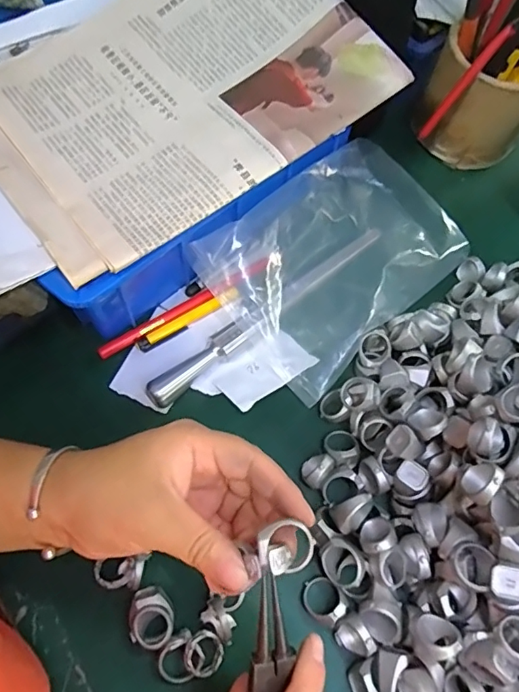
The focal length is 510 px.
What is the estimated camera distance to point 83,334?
0.392 metres

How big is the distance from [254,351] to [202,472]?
150 mm

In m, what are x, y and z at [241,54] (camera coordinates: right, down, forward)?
(-0.013, -0.213, 0.370)

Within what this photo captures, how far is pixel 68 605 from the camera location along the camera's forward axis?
313 millimetres

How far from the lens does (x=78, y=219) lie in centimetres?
32.1

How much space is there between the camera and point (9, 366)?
37.5 cm

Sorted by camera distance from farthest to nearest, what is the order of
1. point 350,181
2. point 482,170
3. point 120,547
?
point 482,170, point 350,181, point 120,547

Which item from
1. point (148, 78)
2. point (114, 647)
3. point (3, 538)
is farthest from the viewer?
point (148, 78)

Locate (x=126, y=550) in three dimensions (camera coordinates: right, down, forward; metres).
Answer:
(-0.061, 0.094, 0.232)

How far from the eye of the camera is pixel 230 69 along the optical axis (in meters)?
0.367

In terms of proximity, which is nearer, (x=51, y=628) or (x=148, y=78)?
(x=51, y=628)

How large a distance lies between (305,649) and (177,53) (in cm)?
39.1

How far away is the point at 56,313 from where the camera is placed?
1.279 ft

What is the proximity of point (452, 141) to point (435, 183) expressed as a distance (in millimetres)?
38

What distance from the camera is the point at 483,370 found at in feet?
1.097

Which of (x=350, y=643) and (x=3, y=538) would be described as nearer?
(x=3, y=538)

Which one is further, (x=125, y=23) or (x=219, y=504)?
(x=125, y=23)

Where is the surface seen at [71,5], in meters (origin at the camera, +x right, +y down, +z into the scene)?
(-0.147, -0.267, 0.396)

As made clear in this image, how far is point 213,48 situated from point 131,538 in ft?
1.106

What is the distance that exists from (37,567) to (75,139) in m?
0.284

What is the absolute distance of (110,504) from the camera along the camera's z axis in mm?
232

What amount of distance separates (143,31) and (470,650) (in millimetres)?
459

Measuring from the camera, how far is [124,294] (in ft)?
1.295
